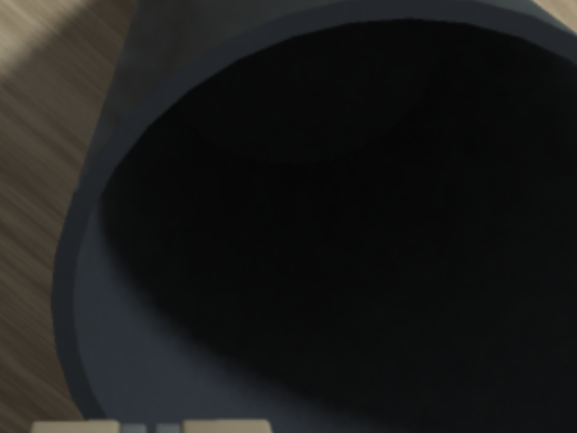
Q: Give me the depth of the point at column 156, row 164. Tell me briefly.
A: Approximately 26.1 centimetres.
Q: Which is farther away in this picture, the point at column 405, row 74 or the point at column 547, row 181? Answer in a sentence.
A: The point at column 405, row 74 lies farther out.
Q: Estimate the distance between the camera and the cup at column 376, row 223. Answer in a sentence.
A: That's 27.4 centimetres.
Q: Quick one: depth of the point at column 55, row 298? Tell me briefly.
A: Roughly 19.3 centimetres from the viewpoint.
